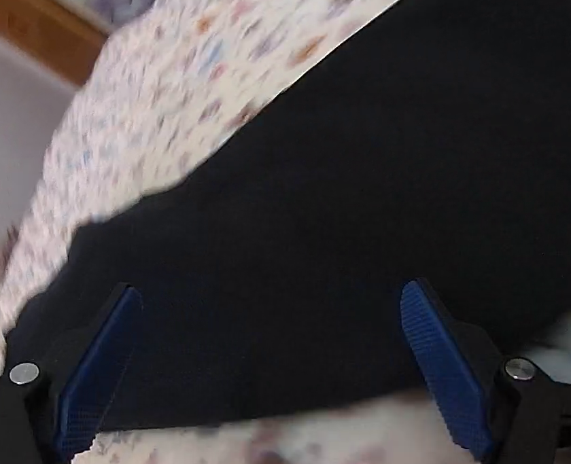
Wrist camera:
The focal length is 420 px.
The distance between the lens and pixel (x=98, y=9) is 2058mm.
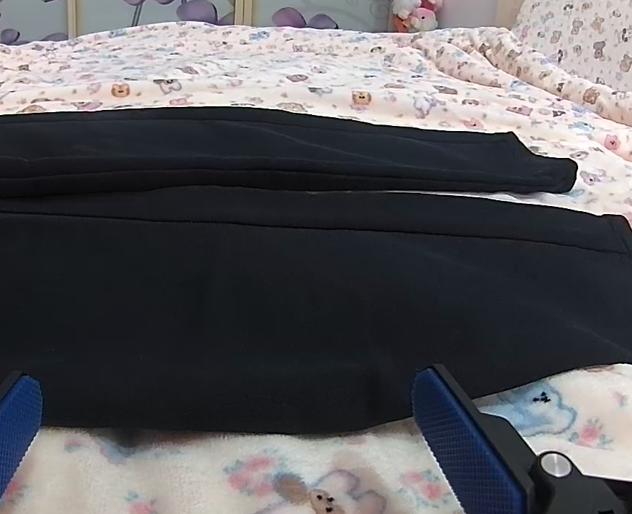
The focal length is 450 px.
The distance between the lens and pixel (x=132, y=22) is 1831mm.
